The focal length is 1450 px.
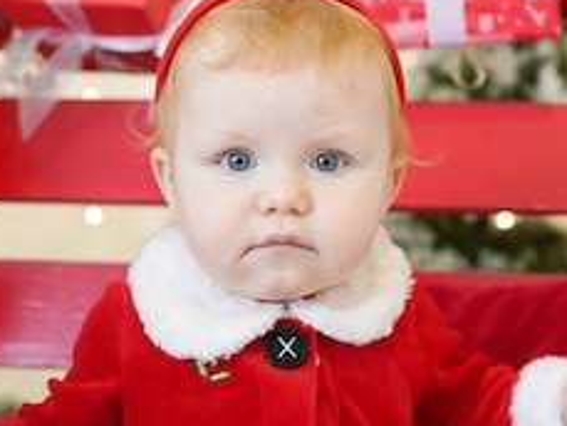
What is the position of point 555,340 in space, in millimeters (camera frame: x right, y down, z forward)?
(251, 118, 1340)

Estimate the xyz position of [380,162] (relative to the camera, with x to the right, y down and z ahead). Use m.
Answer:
(0.07, -0.04, 1.10)

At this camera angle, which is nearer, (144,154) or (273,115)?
(273,115)

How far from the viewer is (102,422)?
1164 mm

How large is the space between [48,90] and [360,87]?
2.06 ft

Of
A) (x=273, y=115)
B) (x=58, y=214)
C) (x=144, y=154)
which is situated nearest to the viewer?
(x=273, y=115)

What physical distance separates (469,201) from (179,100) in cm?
53

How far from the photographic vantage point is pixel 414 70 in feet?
5.82

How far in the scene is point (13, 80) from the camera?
63.7 inches

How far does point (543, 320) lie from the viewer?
1.35 meters

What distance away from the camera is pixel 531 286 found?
1.38 meters

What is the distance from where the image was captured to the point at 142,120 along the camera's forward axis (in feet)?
5.26

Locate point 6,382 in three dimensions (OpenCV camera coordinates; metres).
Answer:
(-0.37, 0.23, 1.92)

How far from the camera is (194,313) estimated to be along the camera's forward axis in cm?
112

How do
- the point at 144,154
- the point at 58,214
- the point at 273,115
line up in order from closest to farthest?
the point at 273,115 → the point at 144,154 → the point at 58,214

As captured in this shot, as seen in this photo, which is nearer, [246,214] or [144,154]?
[246,214]

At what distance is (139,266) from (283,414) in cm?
18

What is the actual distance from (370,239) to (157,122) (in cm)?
21

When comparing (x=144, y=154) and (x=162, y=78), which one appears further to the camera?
(x=144, y=154)

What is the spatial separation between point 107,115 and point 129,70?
0.21 feet

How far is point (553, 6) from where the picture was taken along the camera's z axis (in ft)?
4.86

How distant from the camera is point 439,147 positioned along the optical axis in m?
1.57

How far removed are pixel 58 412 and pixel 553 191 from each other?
640mm
